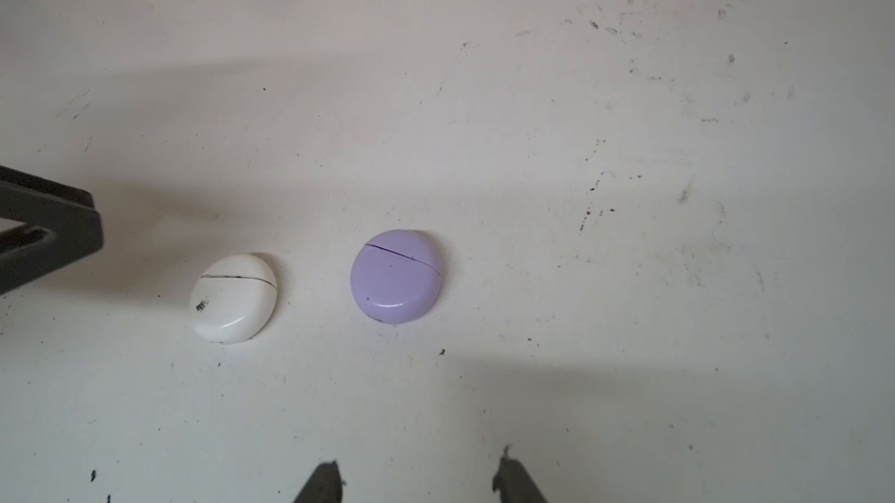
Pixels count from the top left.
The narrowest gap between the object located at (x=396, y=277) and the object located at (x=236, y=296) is 48 mm.
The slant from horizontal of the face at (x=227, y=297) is 6°.
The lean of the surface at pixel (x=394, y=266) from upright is 85°.
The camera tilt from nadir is 32°.
